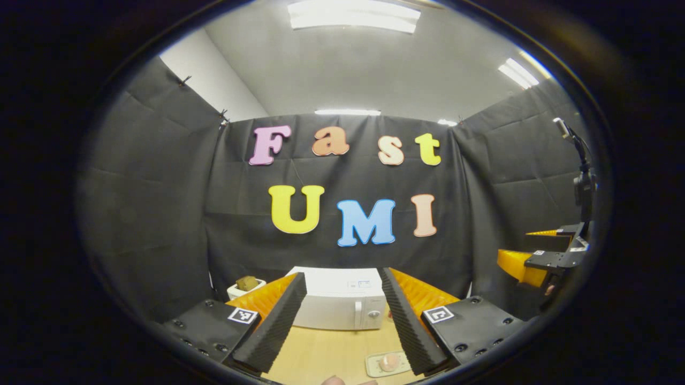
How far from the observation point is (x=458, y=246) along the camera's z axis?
0.999 metres

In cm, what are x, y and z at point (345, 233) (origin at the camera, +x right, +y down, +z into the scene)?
(2.6, 28.2, 106.4)

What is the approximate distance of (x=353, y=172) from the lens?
3.773 ft

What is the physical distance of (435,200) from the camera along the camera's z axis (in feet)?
3.693

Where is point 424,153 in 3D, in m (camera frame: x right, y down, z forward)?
(0.648, -0.371, 1.197)

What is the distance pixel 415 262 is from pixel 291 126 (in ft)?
4.916

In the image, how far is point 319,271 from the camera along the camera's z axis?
2.628ft

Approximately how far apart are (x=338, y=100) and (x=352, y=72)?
76.6 cm

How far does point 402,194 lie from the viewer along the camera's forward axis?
1130 mm

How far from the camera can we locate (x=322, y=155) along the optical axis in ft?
3.868

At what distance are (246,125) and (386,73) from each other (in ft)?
7.551

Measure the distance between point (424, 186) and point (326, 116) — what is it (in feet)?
3.259

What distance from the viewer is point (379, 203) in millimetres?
1103

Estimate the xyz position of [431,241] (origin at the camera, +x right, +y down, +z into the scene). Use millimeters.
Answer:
(641, 382, 1063)

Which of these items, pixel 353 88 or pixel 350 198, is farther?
pixel 353 88

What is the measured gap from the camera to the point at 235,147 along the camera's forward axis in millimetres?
1137

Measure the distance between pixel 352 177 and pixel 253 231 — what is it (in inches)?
31.36

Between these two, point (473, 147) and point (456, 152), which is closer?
point (473, 147)

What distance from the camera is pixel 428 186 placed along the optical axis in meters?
1.148

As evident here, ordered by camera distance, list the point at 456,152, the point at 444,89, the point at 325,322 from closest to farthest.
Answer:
the point at 325,322 → the point at 456,152 → the point at 444,89

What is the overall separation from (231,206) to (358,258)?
964 mm

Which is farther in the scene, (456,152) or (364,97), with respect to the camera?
(364,97)

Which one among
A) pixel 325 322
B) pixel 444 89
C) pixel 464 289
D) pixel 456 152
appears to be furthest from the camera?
pixel 444 89
